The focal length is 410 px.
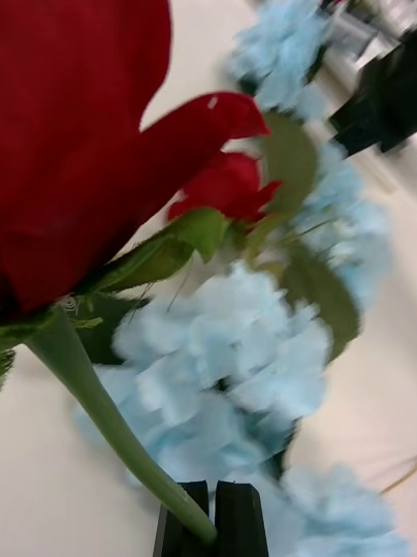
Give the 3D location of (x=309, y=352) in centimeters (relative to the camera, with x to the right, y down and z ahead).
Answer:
(5.8, 4.3, 23.1)

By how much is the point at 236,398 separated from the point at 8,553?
0.488 feet

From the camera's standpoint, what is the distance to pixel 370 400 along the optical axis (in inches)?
15.34

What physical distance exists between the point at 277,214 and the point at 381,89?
17.9 centimetres

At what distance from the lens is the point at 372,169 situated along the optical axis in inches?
20.82

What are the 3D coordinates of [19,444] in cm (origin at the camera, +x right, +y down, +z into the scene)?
(-11.0, 9.7, 23.2)

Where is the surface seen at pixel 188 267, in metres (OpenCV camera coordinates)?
(-0.016, -0.009, 0.332)

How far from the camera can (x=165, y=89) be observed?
38.3cm

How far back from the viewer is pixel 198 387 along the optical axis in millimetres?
228

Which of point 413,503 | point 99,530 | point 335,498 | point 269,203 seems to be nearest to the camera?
point 335,498

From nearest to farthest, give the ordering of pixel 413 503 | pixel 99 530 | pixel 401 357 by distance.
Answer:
pixel 99 530
pixel 413 503
pixel 401 357

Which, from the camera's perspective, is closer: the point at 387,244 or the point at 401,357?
the point at 387,244

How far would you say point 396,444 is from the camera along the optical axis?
15.32 inches

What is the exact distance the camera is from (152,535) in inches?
9.88

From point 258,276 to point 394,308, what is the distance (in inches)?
11.07

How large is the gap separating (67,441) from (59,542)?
5.4 cm

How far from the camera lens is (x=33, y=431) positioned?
0.237 meters

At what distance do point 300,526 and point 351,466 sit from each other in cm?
17.2

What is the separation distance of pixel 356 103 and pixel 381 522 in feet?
1.170

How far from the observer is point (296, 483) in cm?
22.0

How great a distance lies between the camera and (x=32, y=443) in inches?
9.26

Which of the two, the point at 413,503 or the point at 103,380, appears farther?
the point at 413,503

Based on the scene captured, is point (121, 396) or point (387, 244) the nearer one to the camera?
point (121, 396)
